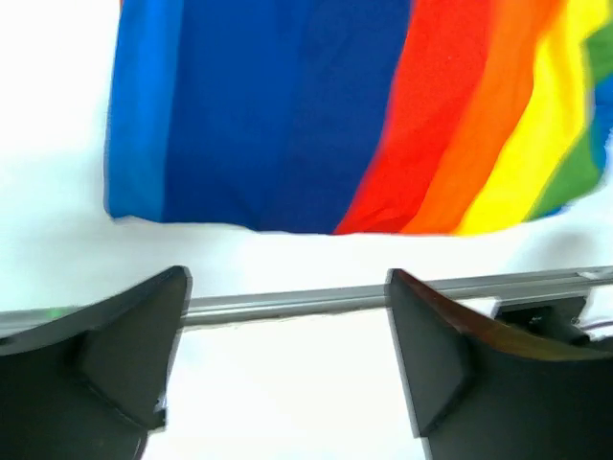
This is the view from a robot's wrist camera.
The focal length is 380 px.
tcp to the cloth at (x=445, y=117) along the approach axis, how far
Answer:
Approximately 19.3 centimetres
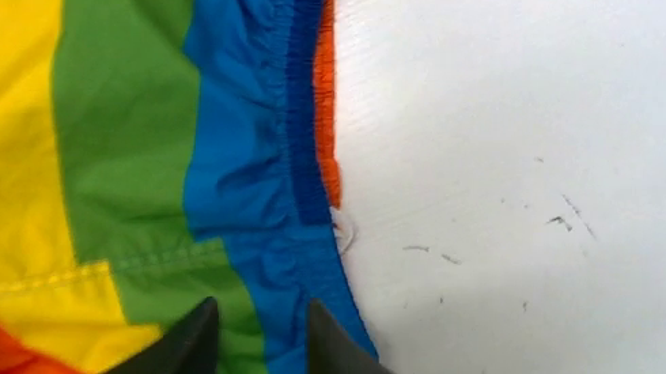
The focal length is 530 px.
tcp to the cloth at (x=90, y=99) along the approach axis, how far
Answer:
Approximately 14.6 centimetres
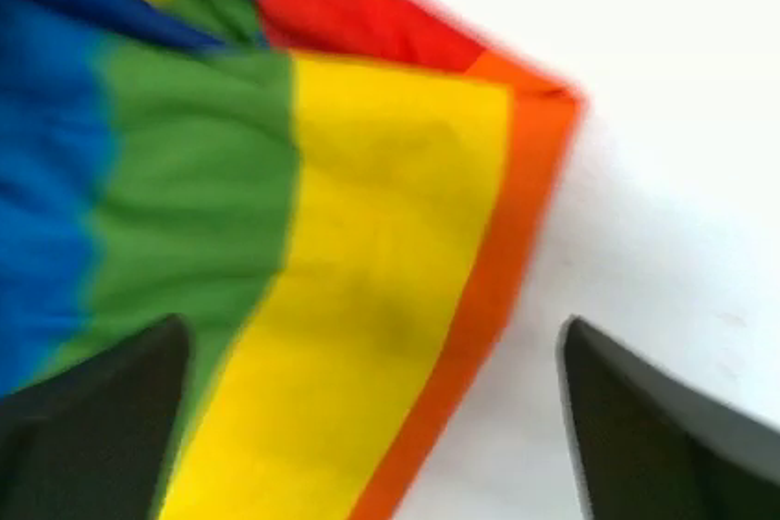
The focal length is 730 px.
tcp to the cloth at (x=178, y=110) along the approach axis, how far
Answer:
Approximately 12.2 centimetres
